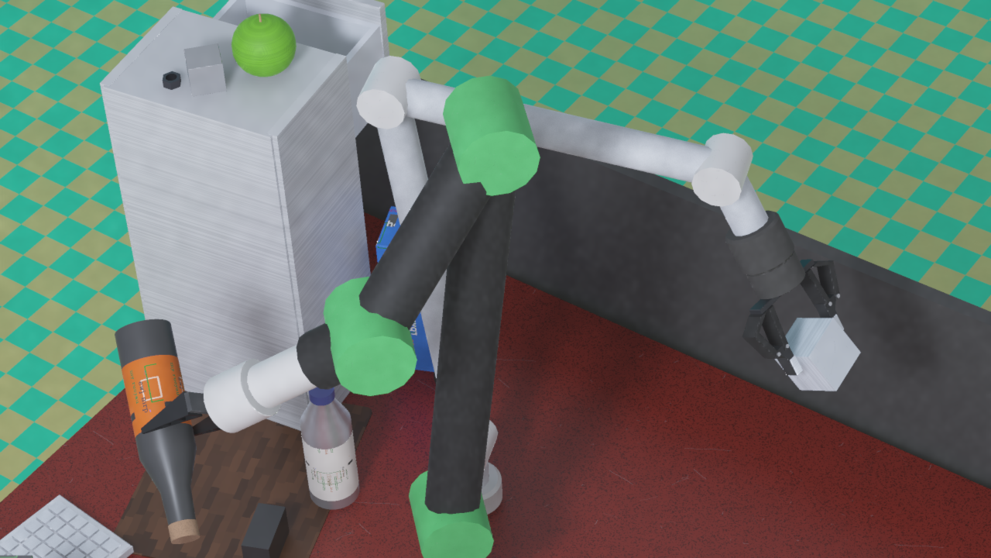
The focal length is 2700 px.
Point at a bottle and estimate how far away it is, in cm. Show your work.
Pixel: (145, 401)
Opposite edges: (141, 321), (185, 542)
Size in the image = sqrt((185 - 141)**2 + (542 - 321)**2) = 225 px
Real size ~ 23.6 cm
Distance = focal length * real size / size in the image = 2700 * 23.6 / 225 = 283.2 cm
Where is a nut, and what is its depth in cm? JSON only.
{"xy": [171, 80], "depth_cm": 307.1}
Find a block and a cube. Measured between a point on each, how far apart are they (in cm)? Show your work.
Block: at (266, 532), depth ~ 313.9 cm
Cube: at (821, 353), depth ~ 286.4 cm
Gap across the image ~ 64.8 cm
Depth gap = 313.9 - 286.4 = 27.5 cm
Straight-line distance = sqrt(gap across the image**2 + depth gap**2) = sqrt(64.8**2 + 27.5**2) = 70.4 cm
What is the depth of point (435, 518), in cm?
292.7
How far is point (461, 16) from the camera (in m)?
5.198
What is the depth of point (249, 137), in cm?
300.6
